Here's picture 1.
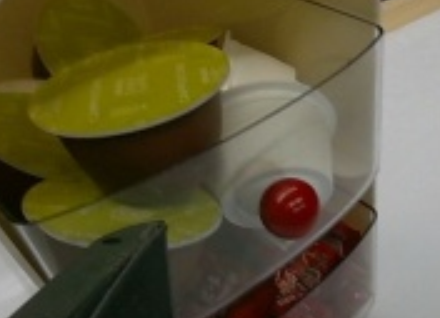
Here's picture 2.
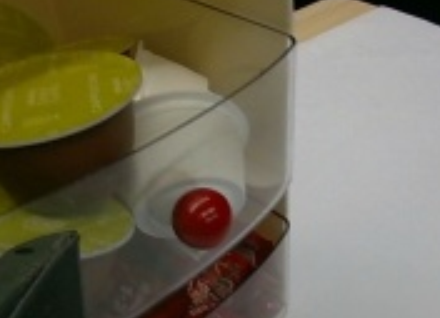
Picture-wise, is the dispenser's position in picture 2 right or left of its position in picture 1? left
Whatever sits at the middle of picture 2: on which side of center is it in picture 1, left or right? right
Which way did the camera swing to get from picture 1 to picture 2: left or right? right
